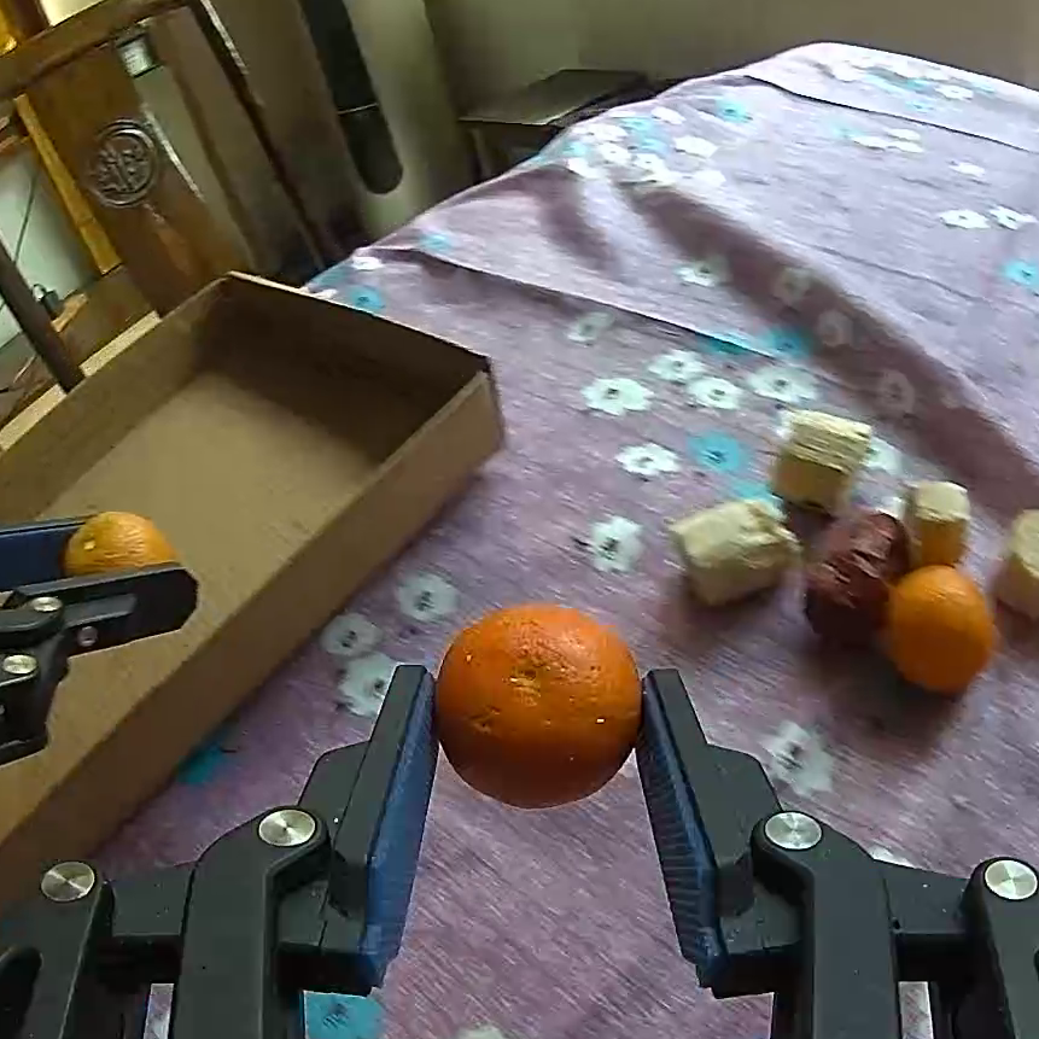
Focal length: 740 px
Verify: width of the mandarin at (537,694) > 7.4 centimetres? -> No.
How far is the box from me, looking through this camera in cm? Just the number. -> 32
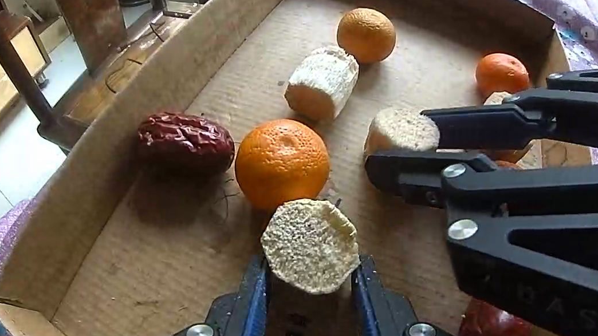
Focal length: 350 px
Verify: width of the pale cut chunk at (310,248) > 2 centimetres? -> Yes.
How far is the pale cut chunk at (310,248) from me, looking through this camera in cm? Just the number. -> 11
